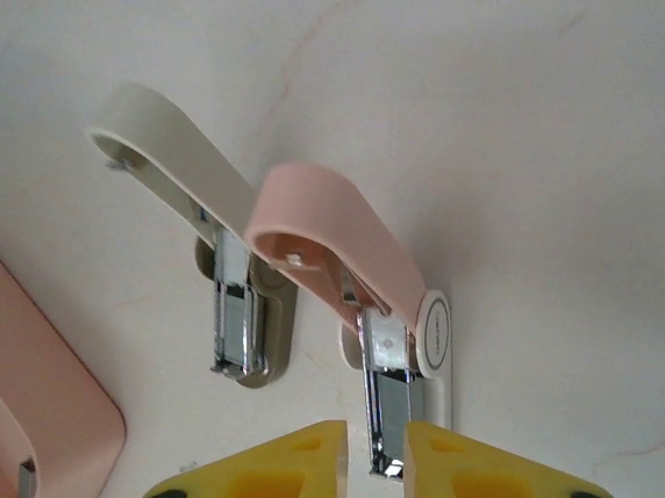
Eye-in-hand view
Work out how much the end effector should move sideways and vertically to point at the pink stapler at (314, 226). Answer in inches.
left by 0.5 inches, then up by 1.7 inches
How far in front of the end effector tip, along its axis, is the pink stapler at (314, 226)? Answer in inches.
0.5 inches
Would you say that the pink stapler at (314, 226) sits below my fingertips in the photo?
no
